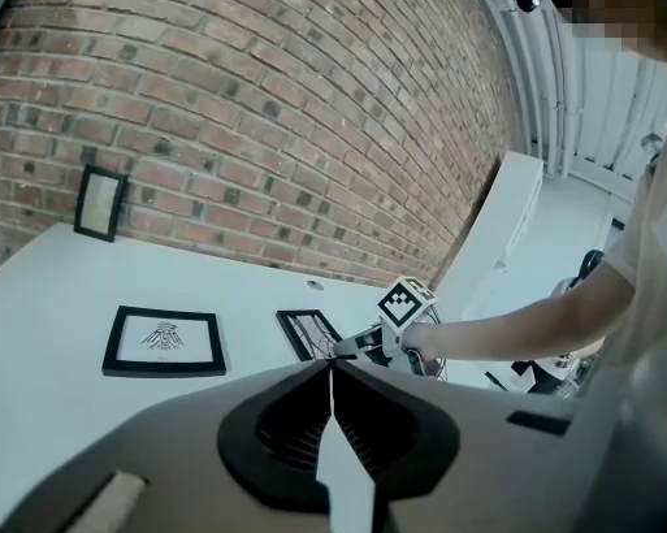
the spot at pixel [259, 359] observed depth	0.281m.
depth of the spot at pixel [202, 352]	0.225m.
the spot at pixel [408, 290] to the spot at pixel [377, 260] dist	0.603m.
